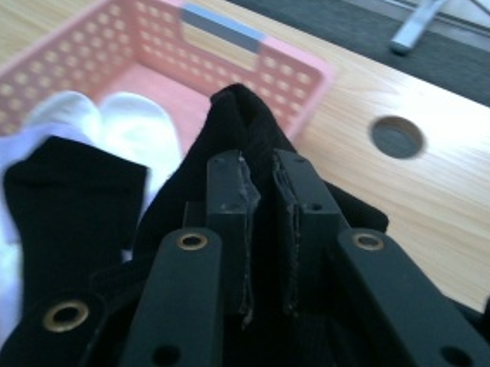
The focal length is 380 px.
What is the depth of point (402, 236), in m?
0.288
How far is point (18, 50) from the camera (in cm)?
40.7
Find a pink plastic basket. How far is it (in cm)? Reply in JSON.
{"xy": [147, 45], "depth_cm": 36.9}
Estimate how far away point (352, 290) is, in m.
0.062
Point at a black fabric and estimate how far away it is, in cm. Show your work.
Position in the image: (73, 188)
Opposite edges: (17, 228), (138, 210)
Size in the image = √((138 - 17)² + (228 - 210)²) = 122 px
Actual size ≈ 8.7 cm
Depth = focal length · actual size / size in the image = 380 · 8.7 / 122 = 27.1 cm
